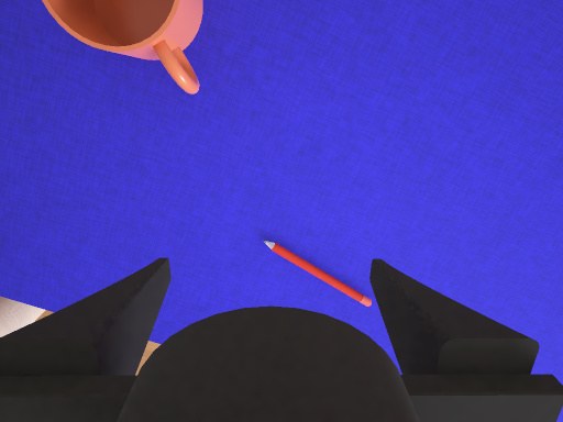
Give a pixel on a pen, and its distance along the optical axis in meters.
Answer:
[318, 273], 0.368 meters

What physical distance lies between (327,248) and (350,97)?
0.493 ft

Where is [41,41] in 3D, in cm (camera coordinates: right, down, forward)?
(-19.8, -14.0, 29.4)

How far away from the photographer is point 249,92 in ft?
1.035

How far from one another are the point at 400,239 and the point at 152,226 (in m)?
0.252

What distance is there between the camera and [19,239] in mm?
350

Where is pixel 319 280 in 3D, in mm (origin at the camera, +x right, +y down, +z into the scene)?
(40, 75, 381)

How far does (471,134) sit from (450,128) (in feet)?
0.072

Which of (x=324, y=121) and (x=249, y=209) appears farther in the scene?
(x=249, y=209)

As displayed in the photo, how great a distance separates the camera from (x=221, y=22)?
0.972 ft

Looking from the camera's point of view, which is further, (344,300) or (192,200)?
(344,300)

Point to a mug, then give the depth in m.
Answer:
(135, 28), 0.291 m

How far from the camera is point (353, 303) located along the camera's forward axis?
1.289ft

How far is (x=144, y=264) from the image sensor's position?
1.199 feet

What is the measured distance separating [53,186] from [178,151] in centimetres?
12.3

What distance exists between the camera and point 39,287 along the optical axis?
1.208 feet

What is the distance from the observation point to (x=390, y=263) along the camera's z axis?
378 mm

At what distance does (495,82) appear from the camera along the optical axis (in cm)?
32.3

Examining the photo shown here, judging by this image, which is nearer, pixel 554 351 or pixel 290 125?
pixel 290 125
